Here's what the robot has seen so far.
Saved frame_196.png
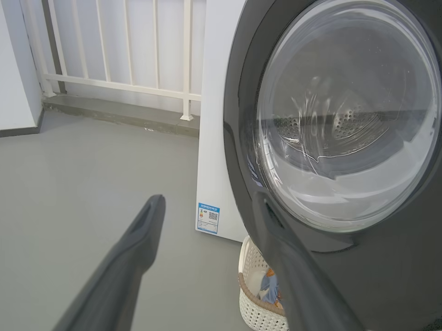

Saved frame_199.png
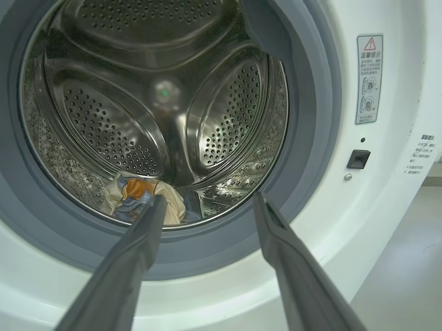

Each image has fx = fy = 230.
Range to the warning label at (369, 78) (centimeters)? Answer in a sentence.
The warning label at (369, 78) appears at a camera distance of 18.9 centimeters.
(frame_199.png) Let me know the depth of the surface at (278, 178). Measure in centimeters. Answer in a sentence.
The camera is separated from the surface at (278, 178) by 24.6 centimeters.
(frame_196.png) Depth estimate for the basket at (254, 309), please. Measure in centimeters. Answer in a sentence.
The range from the camera to the basket at (254, 309) is 43.1 centimeters.
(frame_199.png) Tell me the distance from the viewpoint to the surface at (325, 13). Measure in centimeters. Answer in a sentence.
From the lens, the surface at (325, 13) is about 15.6 centimeters away.
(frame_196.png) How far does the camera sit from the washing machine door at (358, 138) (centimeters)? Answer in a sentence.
The estimated depth of the washing machine door at (358, 138) from the camera is 46.1 centimeters.
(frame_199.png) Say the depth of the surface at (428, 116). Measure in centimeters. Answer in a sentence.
The z-distance from the camera to the surface at (428, 116) is 19.6 centimeters.
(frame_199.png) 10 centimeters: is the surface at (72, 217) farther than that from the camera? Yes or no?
yes
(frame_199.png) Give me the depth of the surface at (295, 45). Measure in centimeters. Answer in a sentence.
The camera is separated from the surface at (295, 45) by 16.9 centimeters.
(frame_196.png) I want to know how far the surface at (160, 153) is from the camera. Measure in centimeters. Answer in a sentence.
The surface at (160, 153) is at a depth of 100.1 centimeters.
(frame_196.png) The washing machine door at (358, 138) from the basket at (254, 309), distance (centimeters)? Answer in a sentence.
The Euclidean distance from the washing machine door at (358, 138) to the basket at (254, 309) measures 39.3 centimeters.
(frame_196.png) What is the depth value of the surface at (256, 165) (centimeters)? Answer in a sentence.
The z-distance from the camera to the surface at (256, 165) is 48.5 centimeters.
